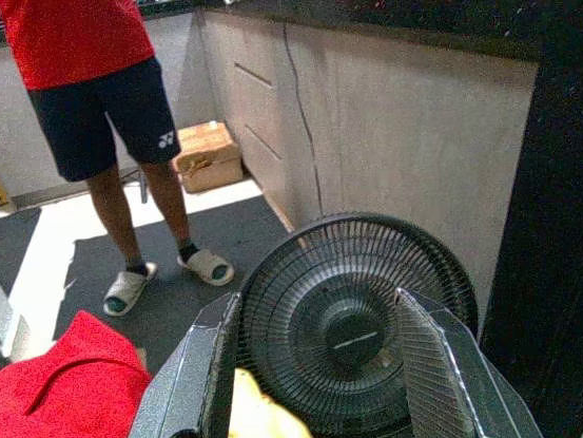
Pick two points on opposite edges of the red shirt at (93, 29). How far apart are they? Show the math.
Real size: about 30.6 cm
Edges: (11, 46), (141, 20)
Size in pixels = sqrt((141 - 11)^2 + (46 - 20)^2) = 133 px
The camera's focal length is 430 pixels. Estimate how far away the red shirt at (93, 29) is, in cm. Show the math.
Distance from the camera = focal length * real size / size in pixels = 430 * 30.6 / 133 = 98.9 cm
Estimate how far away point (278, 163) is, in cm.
137.9
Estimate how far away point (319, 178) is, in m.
1.082
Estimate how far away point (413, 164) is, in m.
0.681
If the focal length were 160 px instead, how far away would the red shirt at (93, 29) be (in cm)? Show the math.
Distance from the camera = focal length * real size / size in pixels = 160 * 30.6 / 133 = 36.8 cm
